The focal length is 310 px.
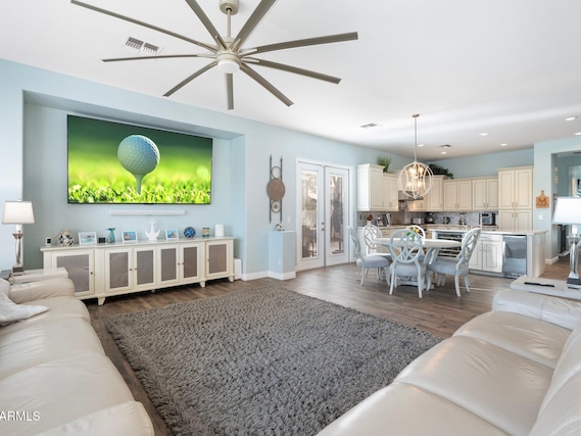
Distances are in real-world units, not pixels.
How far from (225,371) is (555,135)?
7.69 m

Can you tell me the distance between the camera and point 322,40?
6.51 ft

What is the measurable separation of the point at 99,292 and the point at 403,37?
15.0 ft

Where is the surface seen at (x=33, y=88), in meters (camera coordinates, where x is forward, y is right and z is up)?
(3.54, -2.95, 1.49)

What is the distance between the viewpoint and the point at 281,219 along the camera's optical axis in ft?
19.7

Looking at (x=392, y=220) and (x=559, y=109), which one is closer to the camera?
(x=559, y=109)

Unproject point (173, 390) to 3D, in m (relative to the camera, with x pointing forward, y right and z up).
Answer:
(2.02, -0.77, -1.13)

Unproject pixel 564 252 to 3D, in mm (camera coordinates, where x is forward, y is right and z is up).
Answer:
(8714, 7851, -996)

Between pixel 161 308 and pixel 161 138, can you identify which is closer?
pixel 161 308

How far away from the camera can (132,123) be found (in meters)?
4.69

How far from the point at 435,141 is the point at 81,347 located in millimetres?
7258

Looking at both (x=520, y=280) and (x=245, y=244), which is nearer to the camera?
(x=520, y=280)

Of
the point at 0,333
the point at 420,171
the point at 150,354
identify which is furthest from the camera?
the point at 420,171

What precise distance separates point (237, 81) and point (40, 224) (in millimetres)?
3192

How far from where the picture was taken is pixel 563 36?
9.14 feet

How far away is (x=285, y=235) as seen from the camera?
555 cm

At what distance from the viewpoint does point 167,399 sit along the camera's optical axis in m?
1.92

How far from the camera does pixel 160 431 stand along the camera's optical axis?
1.68 metres

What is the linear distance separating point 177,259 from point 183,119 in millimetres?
2136

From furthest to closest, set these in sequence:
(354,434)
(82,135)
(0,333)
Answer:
(82,135) → (0,333) → (354,434)

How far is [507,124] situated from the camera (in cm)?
549

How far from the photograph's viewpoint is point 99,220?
4.47 m

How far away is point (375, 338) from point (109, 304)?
3.38 metres
